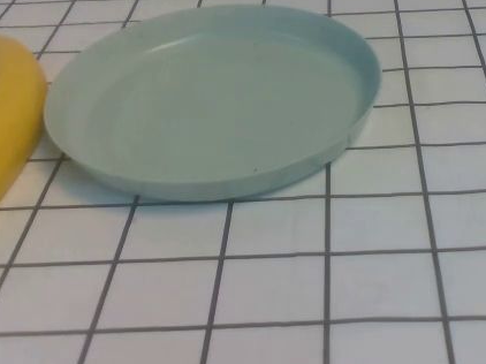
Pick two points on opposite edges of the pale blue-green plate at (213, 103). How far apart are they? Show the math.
Real span ≈ 19.1 cm
Edges: (44, 111), (376, 94)
Span in pixels = √((376 − 44)² + (111 − 94)²) = 332 px
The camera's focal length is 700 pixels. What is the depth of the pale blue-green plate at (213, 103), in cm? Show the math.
Depth = focal length × real span / span in pixels = 700 × 19.1 / 332 = 40.3 cm
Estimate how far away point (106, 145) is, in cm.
40.3
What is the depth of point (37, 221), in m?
0.359
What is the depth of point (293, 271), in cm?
32.3
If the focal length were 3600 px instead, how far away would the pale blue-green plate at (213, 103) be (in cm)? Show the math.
Depth = focal length × real span / span in pixels = 3600 × 19.1 / 332 = 207.1 cm
